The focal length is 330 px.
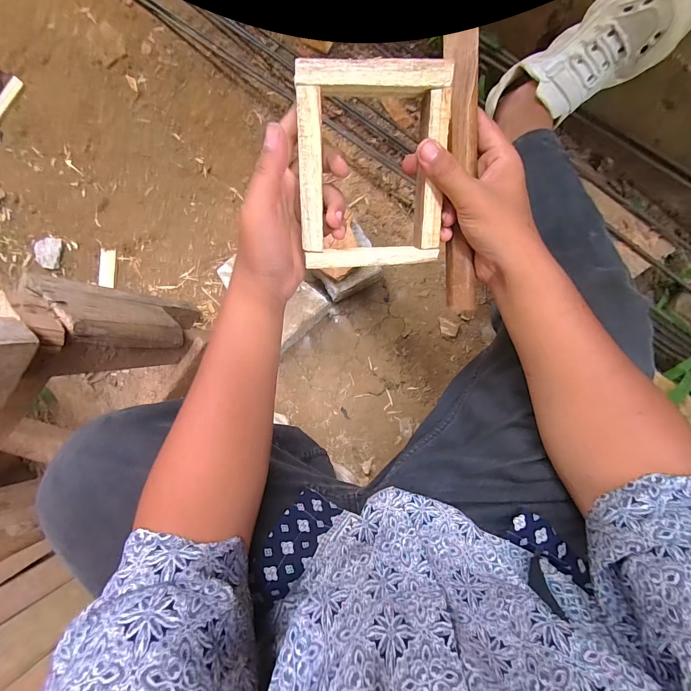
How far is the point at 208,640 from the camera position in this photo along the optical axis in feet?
0.64

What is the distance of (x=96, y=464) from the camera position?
280mm

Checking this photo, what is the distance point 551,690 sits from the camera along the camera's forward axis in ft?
0.62

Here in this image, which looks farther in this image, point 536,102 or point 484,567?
point 536,102

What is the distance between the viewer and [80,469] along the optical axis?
0.917ft

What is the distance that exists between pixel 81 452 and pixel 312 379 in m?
0.46

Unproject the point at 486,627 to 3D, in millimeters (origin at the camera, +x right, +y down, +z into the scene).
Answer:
(101, 202, 240)

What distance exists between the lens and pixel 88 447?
0.940 ft

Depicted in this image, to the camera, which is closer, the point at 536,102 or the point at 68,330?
the point at 68,330

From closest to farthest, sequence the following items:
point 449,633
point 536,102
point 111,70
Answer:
point 449,633
point 536,102
point 111,70

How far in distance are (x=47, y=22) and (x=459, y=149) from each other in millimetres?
1161

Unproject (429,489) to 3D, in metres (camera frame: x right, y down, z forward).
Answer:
(0.087, 0.150, 0.348)

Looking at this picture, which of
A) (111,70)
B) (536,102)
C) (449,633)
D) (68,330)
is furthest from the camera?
(111,70)

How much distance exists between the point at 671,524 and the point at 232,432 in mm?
311

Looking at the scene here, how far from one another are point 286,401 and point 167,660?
1.798 feet

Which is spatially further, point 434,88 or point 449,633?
point 434,88

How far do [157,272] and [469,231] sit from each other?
0.76 m

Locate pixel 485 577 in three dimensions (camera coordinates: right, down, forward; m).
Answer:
(0.118, 0.195, 0.281)

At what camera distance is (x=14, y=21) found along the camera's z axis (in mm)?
829

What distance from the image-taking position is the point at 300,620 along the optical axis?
0.24 meters

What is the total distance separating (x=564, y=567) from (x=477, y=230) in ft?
1.03

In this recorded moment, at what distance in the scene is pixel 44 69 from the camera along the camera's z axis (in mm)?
820

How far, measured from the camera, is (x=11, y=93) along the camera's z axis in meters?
0.83
